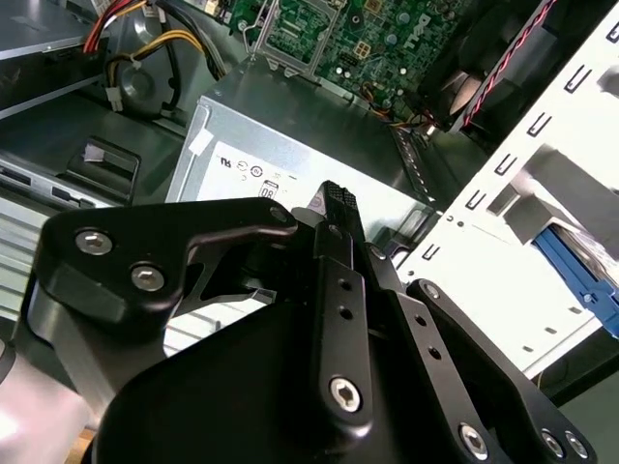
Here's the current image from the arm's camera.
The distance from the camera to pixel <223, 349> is 0.071 m.
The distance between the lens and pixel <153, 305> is 0.067 m.
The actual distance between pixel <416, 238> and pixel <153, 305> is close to 0.177 m.
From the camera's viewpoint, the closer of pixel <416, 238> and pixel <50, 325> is pixel <50, 325>.
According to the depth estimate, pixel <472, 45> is 0.210 m from the camera.
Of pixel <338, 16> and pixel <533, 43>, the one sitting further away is pixel <338, 16>.
